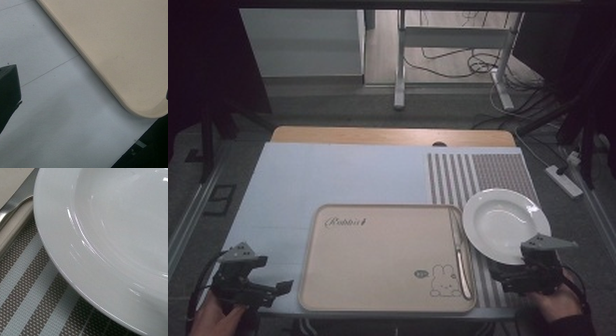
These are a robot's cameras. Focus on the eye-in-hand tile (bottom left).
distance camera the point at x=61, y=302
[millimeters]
around 141 mm

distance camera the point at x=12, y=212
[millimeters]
around 170 mm

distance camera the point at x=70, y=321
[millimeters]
around 136 mm

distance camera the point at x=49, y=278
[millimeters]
around 149 mm

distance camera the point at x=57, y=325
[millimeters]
around 134 mm

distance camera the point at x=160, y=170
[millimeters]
around 197 mm

